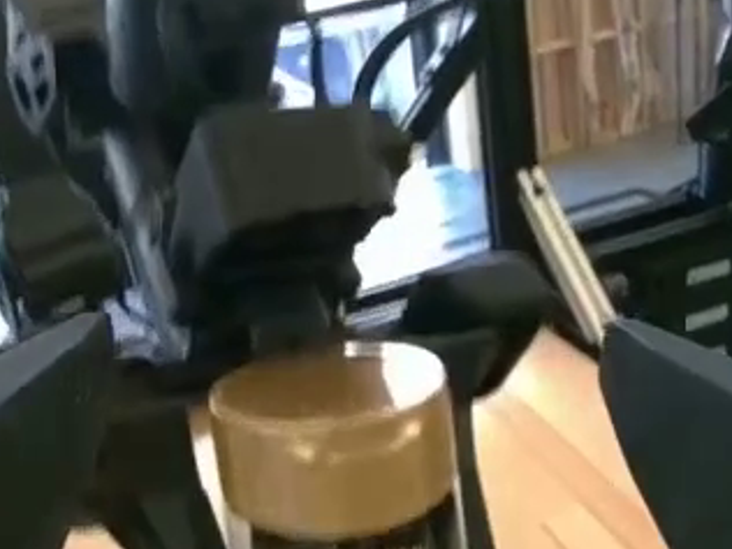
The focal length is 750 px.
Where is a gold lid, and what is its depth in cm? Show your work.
Location: (332, 420)
Endpoints: (218, 467), (449, 421)
Size in pixels = sqrt((449 - 218)^2 + (467 - 421)^2) = 236 px
Real size: about 5.2 cm
Depth = focal length * real size / size in pixels = 750 * 5.2 / 236 = 16.5 cm
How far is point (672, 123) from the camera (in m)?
3.59
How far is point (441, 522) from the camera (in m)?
0.17
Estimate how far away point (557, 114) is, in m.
3.52
